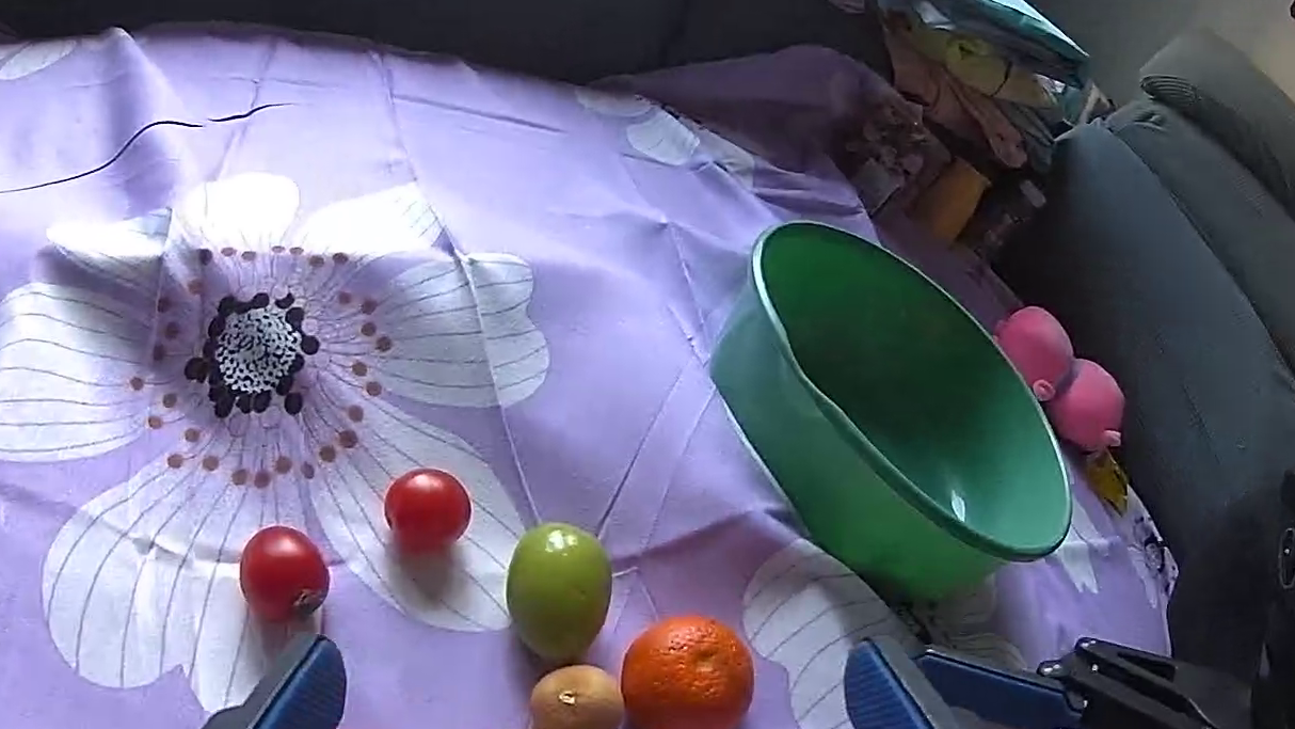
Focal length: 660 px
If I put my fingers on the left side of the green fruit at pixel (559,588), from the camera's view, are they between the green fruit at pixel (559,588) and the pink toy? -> no
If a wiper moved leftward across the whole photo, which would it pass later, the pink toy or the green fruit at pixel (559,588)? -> the green fruit
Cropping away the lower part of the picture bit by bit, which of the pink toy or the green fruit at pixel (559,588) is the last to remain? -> the pink toy
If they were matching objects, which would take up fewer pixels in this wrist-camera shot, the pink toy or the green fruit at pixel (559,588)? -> the pink toy
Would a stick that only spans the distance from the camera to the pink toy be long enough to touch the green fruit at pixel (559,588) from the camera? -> yes
